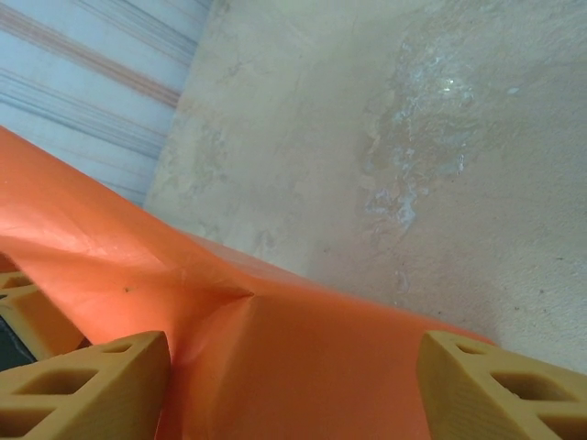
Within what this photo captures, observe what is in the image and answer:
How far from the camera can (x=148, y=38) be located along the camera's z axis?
0.650m

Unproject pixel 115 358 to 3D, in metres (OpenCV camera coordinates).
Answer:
(-0.037, 0.030, 0.075)

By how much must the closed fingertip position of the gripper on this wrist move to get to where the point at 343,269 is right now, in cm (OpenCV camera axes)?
(3.6, 0.3, 16.4)

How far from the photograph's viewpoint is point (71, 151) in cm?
61.6

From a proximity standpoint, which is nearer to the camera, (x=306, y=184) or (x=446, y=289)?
(x=446, y=289)

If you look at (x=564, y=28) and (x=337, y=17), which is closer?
(x=564, y=28)

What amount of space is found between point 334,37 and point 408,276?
241 mm

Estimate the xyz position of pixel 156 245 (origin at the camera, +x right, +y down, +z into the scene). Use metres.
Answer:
(-0.031, 0.006, 0.083)

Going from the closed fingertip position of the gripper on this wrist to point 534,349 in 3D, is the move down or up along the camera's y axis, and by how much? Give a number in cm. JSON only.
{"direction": "down", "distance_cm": 2.5}

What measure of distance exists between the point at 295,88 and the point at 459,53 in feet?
0.569

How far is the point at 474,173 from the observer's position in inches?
7.96

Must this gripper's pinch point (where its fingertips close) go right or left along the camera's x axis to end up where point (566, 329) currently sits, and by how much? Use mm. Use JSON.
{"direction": "right", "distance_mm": 118}

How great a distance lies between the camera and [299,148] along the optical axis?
336 millimetres

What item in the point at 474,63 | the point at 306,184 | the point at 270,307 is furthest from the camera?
the point at 306,184

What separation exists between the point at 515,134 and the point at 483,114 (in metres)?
0.024

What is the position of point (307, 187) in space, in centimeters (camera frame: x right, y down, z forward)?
(1.4, -2.6, 31.1)

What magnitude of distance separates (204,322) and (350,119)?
0.241 m

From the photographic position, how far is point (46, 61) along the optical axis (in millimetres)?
571

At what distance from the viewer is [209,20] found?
63.9cm

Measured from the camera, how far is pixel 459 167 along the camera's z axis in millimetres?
210

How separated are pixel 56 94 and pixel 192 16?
0.285 meters

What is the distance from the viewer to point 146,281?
0.085 meters

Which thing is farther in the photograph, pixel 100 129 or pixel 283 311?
pixel 100 129

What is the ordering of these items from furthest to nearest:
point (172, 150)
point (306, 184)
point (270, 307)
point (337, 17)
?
point (172, 150) > point (337, 17) > point (306, 184) > point (270, 307)

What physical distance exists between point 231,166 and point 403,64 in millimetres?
232

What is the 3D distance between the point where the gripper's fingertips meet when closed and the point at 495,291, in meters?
0.132

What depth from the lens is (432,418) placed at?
0.086 metres
